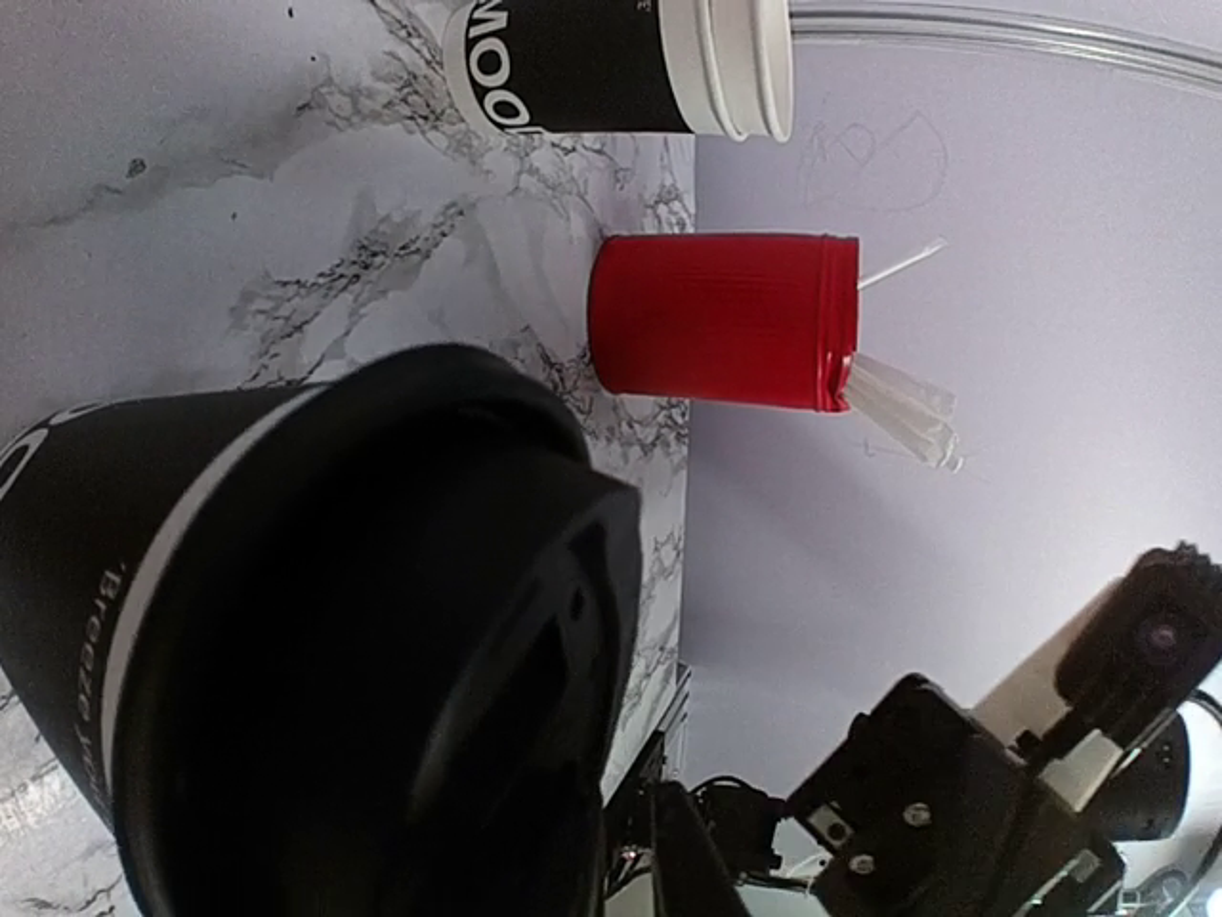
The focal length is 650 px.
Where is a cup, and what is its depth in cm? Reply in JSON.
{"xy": [745, 316], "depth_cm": 34.0}
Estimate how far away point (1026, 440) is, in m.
0.560
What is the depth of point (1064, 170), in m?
0.495
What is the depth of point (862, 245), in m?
0.585
